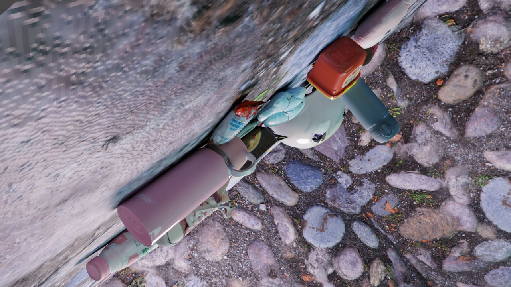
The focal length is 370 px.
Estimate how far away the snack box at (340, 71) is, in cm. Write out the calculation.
Opposite edges: (357, 43), (319, 91)
Physical size across the line of sight ≈ 11.0 cm
Size in pixels = √((357 − 319)² + (91 − 43)²) = 61 px
Distance = focal length × physical size / size in pixels = 370 × 11.0 / 61 = 66.7 cm
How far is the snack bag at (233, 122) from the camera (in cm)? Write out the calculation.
Opposite edges: (255, 100), (213, 144)
Physical size across the line of sight ≈ 8.1 cm
Size in pixels = √((255 − 213)² + (144 − 100)²) = 61 px
Distance = focal length × physical size / size in pixels = 370 × 8.1 / 61 = 49.1 cm
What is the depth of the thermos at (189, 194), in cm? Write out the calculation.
Opposite edges: (127, 231), (244, 145)
Physical size across the line of sight ≈ 20.3 cm
Size in pixels = √((244 − 127)² + (231 − 145)²) = 145 px
Distance = focal length × physical size / size in pixels = 370 × 20.3 / 145 = 51.8 cm
